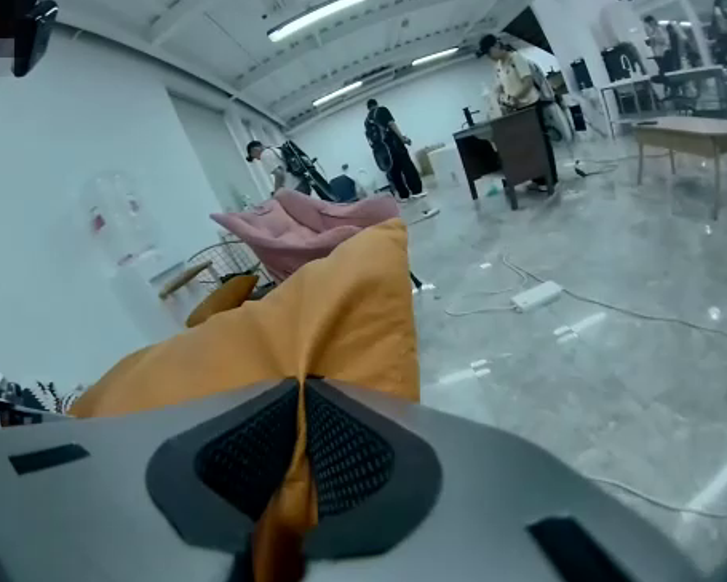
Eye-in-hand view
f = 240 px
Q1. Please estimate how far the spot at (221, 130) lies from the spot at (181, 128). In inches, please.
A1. 52.3 in.

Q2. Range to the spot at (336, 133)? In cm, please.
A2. 451.2 cm.

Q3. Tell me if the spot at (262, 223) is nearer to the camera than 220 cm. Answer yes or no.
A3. Yes.

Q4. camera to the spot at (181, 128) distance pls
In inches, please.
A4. 60.3 in.

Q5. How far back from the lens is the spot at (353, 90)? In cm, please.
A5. 418.6 cm.

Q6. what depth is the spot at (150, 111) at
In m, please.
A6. 1.157 m.

